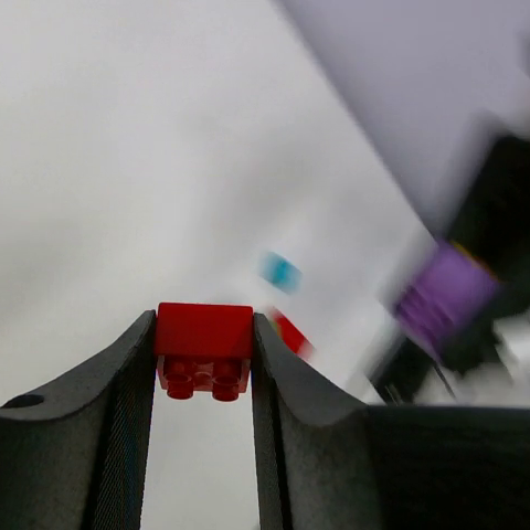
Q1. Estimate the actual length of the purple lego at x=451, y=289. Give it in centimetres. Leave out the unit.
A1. 5.8

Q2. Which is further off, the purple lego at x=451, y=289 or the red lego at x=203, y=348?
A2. purple lego

